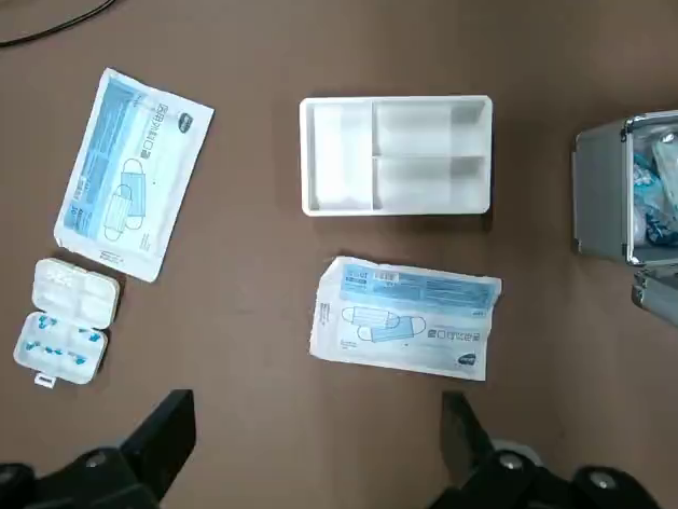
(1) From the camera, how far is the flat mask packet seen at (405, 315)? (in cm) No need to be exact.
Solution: 56 centimetres
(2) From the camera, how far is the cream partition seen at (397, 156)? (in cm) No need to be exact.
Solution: 55 centimetres
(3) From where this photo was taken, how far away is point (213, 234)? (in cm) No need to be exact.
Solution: 57 centimetres
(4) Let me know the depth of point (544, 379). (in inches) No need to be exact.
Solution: 23 inches
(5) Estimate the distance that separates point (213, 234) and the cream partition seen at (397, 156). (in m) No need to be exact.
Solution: 0.26 metres
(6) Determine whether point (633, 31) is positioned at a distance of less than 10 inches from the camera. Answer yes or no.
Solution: no
